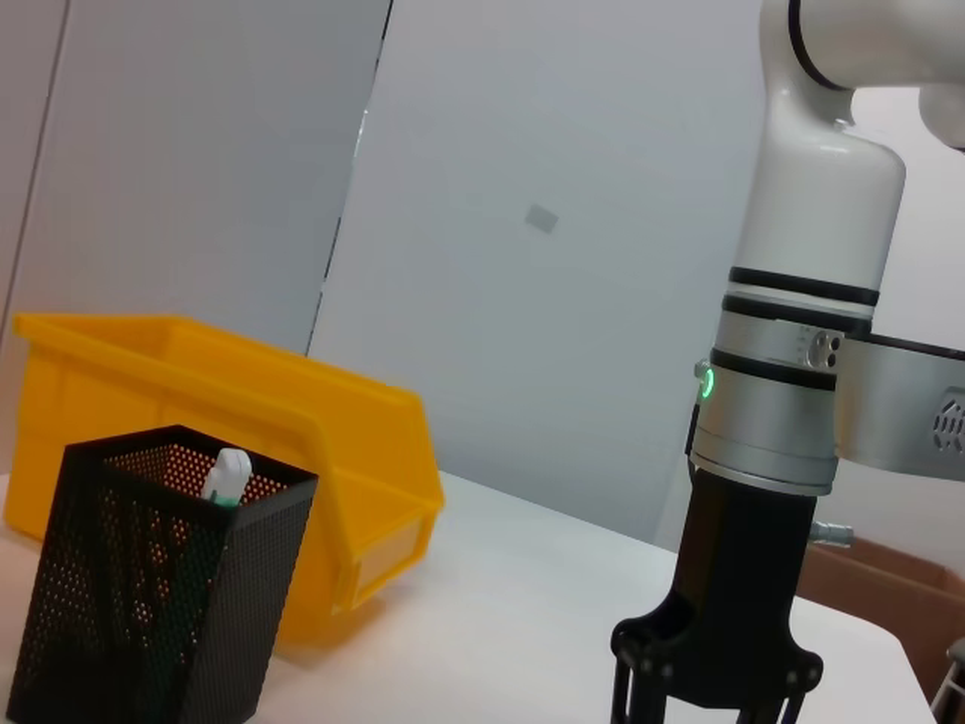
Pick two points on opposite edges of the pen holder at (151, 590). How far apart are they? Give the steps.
True span ≈ 9.8 cm
Edges: (39, 561), (281, 617)
Span in the image = √((281 − 39)² + (617 − 561)²) = 248 px
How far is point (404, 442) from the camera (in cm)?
56.4
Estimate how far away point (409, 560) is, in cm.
54.1
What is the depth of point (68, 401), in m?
0.485
